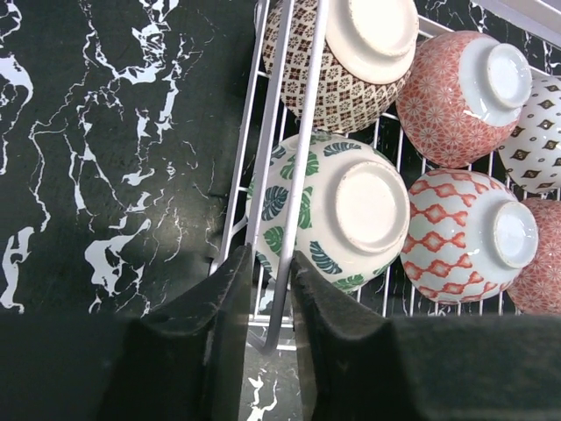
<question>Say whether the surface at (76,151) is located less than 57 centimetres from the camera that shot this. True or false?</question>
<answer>True.</answer>
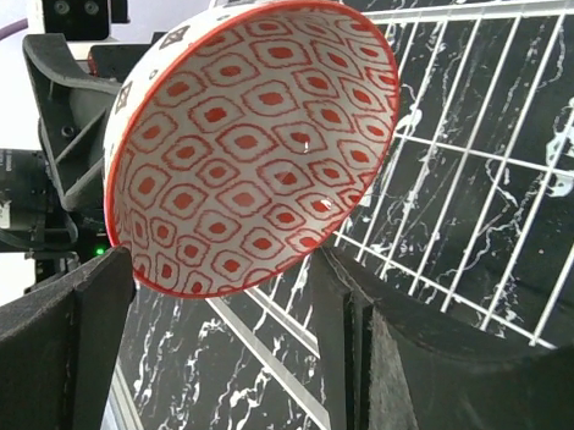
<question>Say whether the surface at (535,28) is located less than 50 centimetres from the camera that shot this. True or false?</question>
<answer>True.</answer>
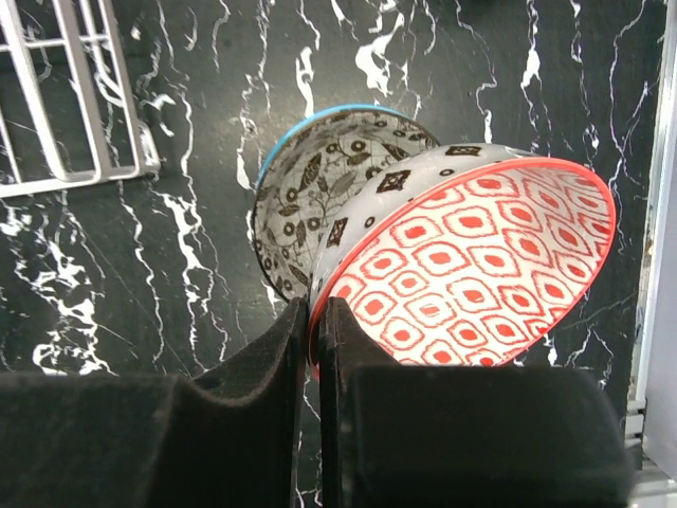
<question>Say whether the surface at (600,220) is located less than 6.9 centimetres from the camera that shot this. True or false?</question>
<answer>False.</answer>
